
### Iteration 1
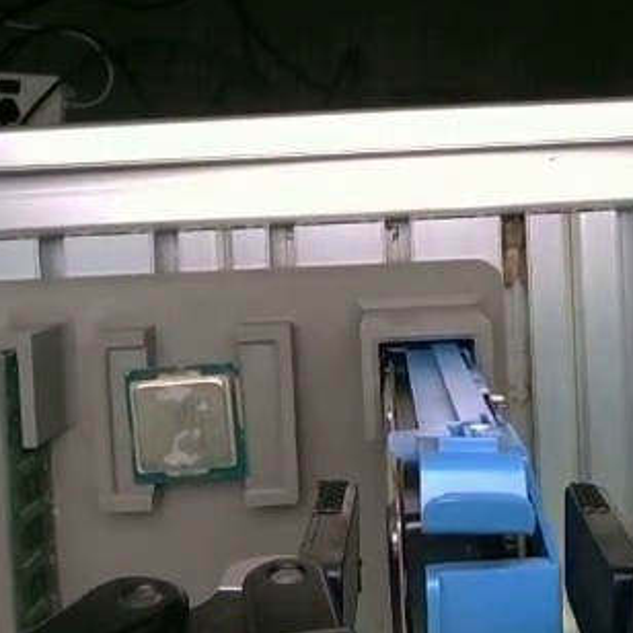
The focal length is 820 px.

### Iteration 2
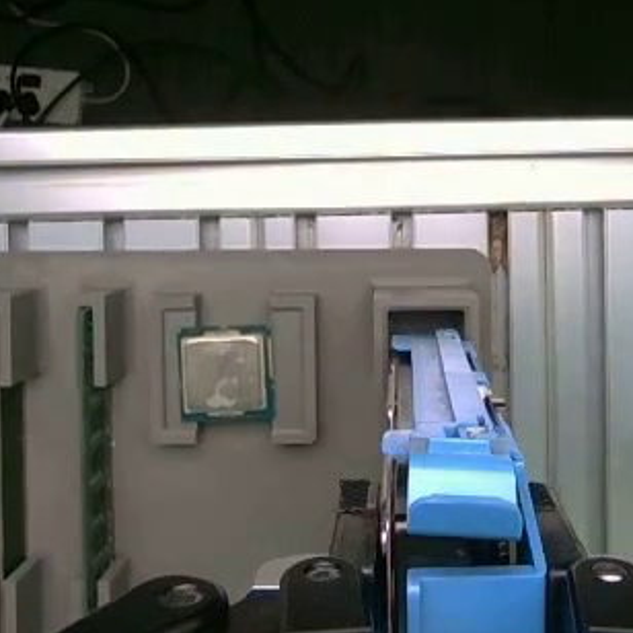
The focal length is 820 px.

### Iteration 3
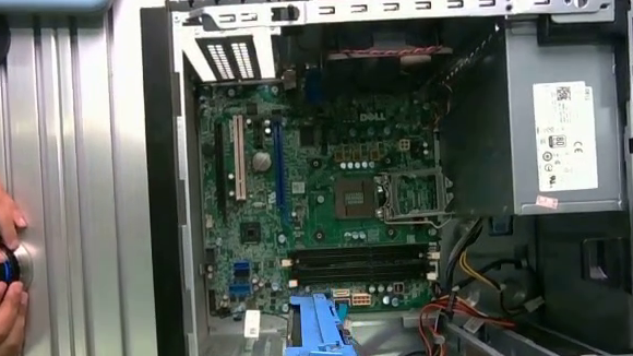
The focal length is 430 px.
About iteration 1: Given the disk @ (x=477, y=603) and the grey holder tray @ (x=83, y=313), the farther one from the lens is the grey holder tray.
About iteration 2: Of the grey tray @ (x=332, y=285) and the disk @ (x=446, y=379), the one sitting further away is the grey tray.
